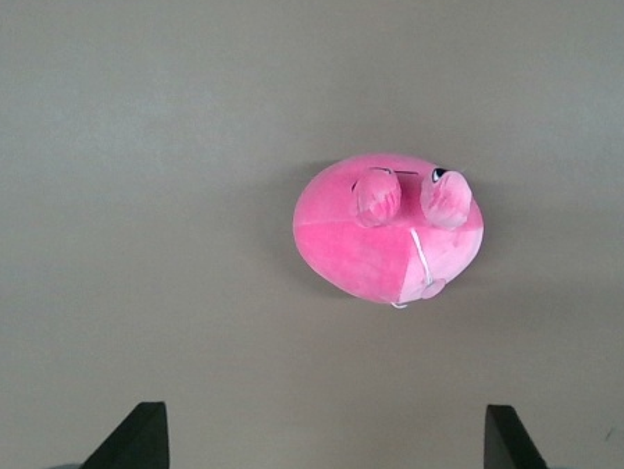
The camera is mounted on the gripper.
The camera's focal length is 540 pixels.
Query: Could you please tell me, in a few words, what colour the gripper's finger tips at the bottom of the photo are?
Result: Black or very dark
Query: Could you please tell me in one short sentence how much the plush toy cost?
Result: I can't tell the plush toy's price from a photo.
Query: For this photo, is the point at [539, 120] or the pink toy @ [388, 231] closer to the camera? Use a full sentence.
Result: Comparing the point at [539, 120] with the pink toy @ [388, 231], the nearer to the camera is the pink toy @ [388, 231].
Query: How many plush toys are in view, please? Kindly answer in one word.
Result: One
